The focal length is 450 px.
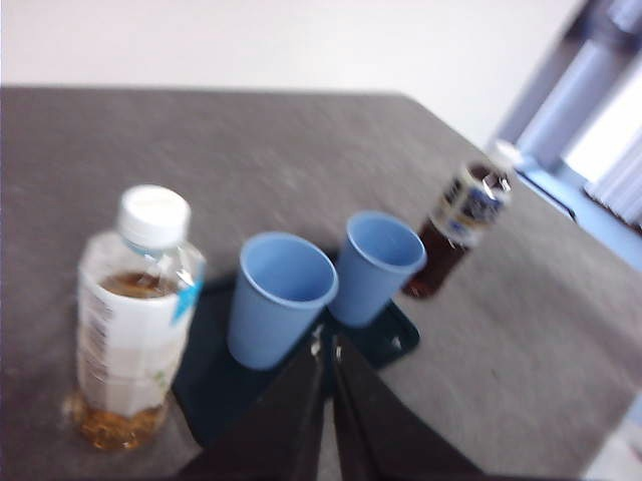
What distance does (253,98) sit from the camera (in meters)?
0.850

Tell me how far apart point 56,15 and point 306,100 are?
458 millimetres

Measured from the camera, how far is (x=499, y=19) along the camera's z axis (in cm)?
122.2

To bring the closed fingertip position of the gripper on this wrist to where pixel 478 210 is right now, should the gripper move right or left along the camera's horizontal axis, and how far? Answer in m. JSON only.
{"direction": "right", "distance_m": 0.158}

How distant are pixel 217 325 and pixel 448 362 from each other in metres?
0.265

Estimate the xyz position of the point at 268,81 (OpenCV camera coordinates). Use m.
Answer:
(-0.117, -0.312, 0.890)

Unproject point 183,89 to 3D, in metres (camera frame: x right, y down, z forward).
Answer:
(-0.248, -0.259, 0.778)

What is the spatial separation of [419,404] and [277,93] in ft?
2.184

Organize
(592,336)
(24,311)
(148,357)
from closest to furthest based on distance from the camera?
1. (148,357)
2. (24,311)
3. (592,336)

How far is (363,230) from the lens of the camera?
19.21 inches

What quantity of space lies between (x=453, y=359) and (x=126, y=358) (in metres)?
0.381

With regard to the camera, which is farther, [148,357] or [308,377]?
[148,357]

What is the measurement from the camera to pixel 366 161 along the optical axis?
821 millimetres

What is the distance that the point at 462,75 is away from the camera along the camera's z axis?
1310 millimetres

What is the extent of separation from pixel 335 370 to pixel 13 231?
1.505 ft

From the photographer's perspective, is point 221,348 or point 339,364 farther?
point 221,348

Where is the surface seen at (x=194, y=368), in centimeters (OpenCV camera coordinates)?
(-11.9, 11.2, 40.4)

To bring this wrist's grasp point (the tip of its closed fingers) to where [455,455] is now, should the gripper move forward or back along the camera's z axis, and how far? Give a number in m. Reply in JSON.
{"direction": "back", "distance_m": 0.052}

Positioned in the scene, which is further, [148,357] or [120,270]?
[148,357]

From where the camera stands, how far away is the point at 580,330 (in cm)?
66.3

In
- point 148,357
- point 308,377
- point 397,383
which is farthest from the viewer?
point 397,383

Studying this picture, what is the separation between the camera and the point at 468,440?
1.491 feet

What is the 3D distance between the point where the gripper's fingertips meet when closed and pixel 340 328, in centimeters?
38.3

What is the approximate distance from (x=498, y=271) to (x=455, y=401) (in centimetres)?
28.1

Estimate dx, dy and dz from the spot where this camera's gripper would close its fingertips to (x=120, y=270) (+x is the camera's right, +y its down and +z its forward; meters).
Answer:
(-0.109, -0.015, 0.114)

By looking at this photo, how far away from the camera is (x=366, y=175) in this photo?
30.81 inches

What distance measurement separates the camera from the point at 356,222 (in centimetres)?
47.4
